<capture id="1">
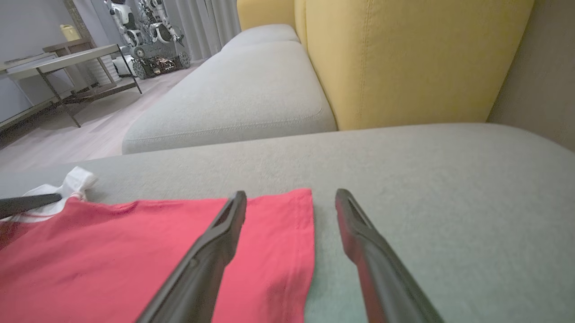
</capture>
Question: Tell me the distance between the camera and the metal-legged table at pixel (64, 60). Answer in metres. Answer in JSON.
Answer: {"estimate_m": 1.48}

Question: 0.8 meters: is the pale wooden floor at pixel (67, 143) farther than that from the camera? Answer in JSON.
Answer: {"estimate": true}

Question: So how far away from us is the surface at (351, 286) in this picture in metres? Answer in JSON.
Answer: {"estimate_m": 0.16}

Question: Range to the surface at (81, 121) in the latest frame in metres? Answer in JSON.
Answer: {"estimate_m": 1.76}

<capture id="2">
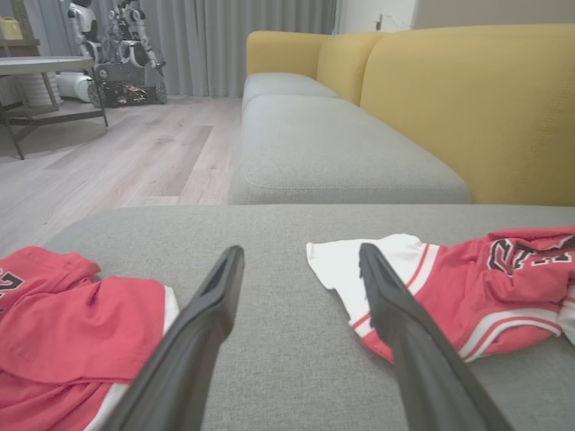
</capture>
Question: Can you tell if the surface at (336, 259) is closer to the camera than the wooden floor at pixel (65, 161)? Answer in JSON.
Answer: {"estimate": true}

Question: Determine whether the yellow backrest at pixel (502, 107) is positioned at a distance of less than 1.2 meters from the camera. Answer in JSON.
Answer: {"estimate": true}

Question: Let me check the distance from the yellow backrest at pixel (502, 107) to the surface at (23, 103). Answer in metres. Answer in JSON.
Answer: {"estimate_m": 3.49}

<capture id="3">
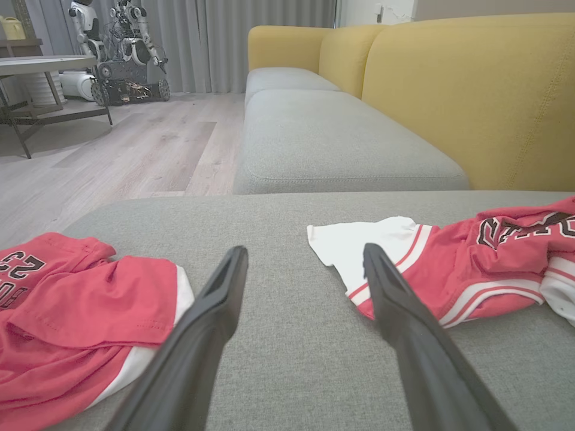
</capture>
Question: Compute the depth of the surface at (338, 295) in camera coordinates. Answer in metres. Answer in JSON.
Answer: {"estimate_m": 0.27}

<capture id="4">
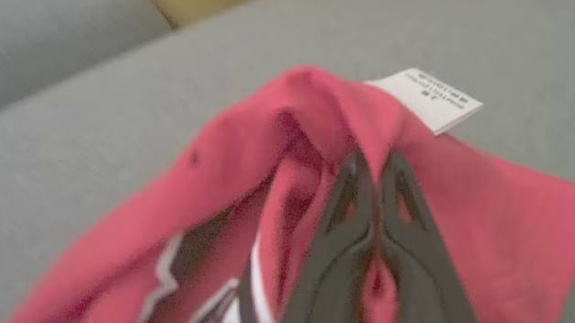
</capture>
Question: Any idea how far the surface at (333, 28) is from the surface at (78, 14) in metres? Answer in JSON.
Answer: {"estimate_m": 0.28}

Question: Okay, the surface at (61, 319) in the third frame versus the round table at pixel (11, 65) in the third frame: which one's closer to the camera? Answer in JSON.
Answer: {"estimate": "surface at (61, 319) in the third frame"}

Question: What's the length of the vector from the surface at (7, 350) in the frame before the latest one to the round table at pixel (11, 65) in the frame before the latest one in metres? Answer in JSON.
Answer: {"estimate_m": 1.89}

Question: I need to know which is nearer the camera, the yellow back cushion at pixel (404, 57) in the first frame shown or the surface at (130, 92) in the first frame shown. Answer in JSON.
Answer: {"estimate": "yellow back cushion at pixel (404, 57) in the first frame shown"}

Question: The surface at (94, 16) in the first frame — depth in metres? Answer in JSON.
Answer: {"estimate_m": 2.88}

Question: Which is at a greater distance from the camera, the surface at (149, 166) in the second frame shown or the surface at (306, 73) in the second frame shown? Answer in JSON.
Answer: {"estimate": "surface at (306, 73) in the second frame shown"}

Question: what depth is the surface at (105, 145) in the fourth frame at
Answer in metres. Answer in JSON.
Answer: {"estimate_m": 0.29}

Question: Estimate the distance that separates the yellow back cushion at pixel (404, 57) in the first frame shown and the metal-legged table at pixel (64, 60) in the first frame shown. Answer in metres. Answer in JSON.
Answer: {"estimate_m": 2.19}

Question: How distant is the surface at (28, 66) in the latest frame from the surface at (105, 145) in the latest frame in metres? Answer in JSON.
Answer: {"estimate_m": 0.21}

